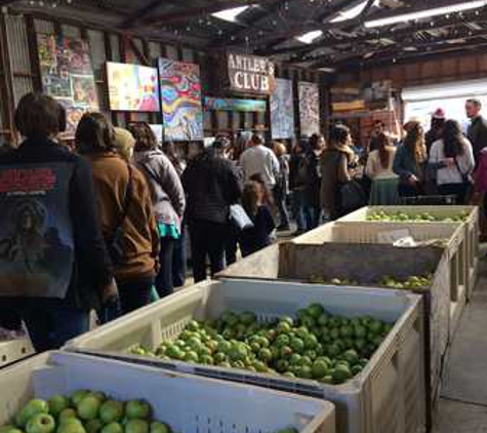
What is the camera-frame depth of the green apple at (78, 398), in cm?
150.1
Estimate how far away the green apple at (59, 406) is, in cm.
147.9
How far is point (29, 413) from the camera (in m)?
1.451
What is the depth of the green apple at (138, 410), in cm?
143.4
